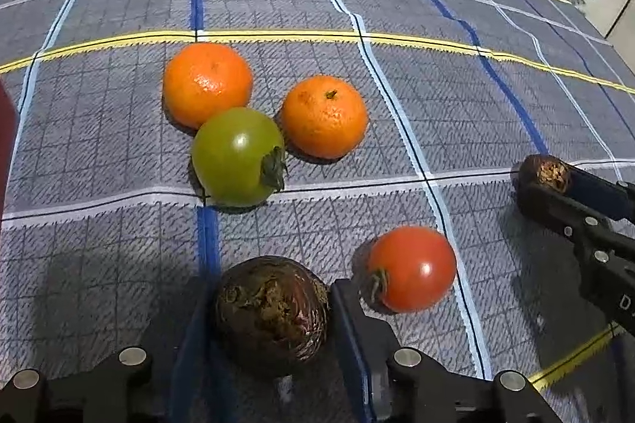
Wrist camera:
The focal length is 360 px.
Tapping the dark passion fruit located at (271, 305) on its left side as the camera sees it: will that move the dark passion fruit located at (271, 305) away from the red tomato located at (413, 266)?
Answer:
no
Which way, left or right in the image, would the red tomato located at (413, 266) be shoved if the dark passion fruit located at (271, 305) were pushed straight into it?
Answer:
right
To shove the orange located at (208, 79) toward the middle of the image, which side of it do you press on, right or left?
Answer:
left
